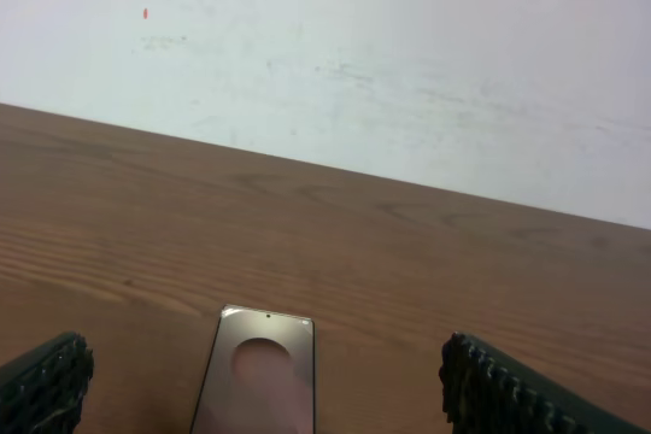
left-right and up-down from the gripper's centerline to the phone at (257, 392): Left by 8 millimeters; down by 148 millimeters
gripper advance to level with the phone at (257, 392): 112 millimeters
